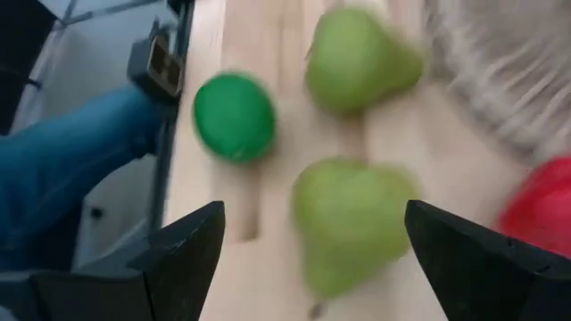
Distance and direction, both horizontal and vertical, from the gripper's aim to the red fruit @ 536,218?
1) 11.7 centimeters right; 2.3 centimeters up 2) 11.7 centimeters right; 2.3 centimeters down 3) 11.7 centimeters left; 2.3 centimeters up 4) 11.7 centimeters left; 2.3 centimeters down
2) 11.7 centimeters right; 2.3 centimeters down
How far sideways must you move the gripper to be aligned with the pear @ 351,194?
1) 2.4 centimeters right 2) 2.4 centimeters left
1) 2.4 centimeters right
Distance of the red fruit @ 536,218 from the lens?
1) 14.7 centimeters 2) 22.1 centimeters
1) 14.7 centimeters
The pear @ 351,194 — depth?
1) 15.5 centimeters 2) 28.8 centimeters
1) 15.5 centimeters
